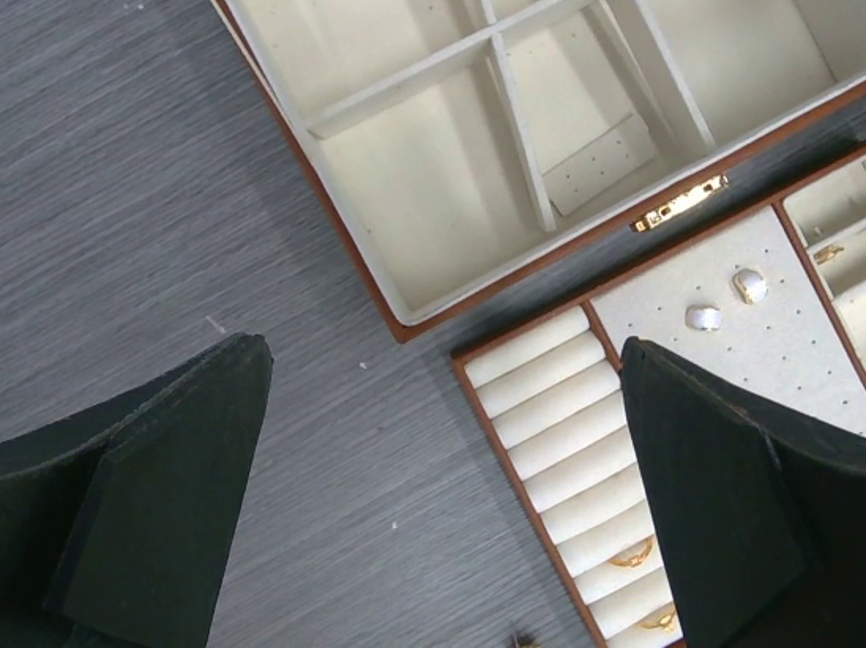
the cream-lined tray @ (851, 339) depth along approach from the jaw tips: 6.2 centimetres.
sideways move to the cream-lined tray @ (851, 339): Right: 17.1 centimetres.
